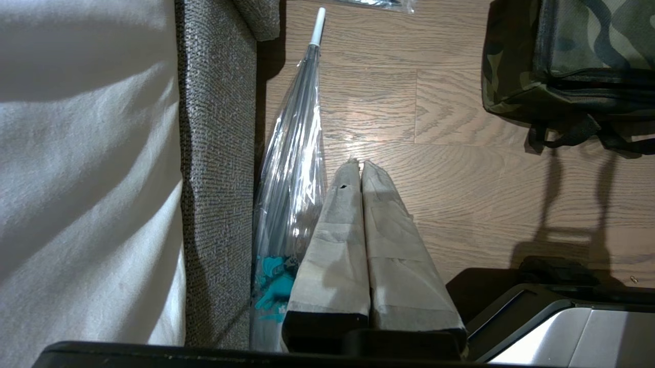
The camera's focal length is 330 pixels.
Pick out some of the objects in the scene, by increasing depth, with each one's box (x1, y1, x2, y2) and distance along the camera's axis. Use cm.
white blanket: [0, 0, 185, 367], 16.7 cm
gray fabric sofa: [176, 0, 279, 349], 31.2 cm
camouflage bag: [482, 0, 655, 154], 41.1 cm
clear plastic umbrella: [250, 8, 325, 352], 52.8 cm

